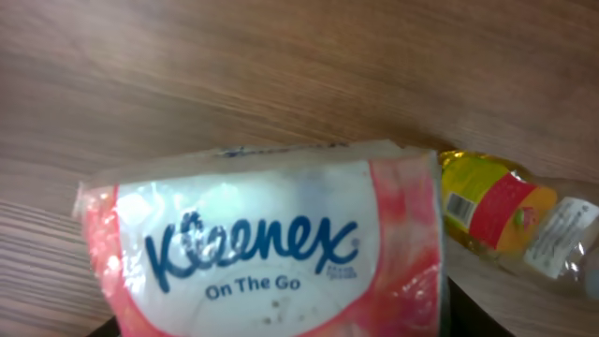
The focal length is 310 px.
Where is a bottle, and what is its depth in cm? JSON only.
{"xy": [520, 215], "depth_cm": 15.8}
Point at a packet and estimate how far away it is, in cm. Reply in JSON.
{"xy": [258, 241], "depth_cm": 4.5}
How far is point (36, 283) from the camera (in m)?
0.265
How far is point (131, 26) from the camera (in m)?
0.225
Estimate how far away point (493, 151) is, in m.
0.259
